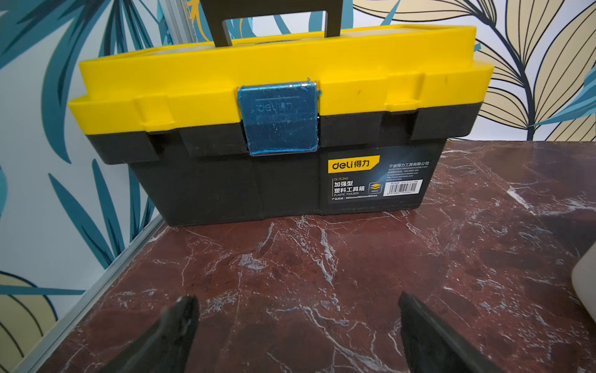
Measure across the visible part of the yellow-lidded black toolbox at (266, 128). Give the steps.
True span ~ 33.8 cm
Edge pixels: (93, 144), (478, 110)
Span in the image = sqrt((478 - 93)**2 + (144 - 110)**2) = 386 px
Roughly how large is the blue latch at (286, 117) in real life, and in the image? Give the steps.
True span ~ 6.3 cm
Edge pixels: (243, 122), (317, 115)
Span in the image = sqrt((317 - 243)**2 + (122 - 115)**2) = 74 px
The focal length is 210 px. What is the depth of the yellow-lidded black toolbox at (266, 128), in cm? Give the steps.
Distance from the camera = focal length * true span / span in the image = 210 * 33.8 / 386 = 18.4 cm
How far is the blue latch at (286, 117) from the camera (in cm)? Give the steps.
Distance from the camera = focal length * true span / span in the image = 210 * 6.3 / 74 = 17.9 cm
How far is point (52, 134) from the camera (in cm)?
23.0
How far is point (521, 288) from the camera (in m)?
0.19
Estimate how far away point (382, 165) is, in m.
0.22
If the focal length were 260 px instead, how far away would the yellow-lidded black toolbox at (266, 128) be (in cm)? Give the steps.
Distance from the camera = focal length * true span / span in the image = 260 * 33.8 / 386 = 22.8 cm
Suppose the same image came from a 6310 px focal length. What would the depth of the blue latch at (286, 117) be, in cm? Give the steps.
Distance from the camera = focal length * true span / span in the image = 6310 * 6.3 / 74 = 537.2 cm
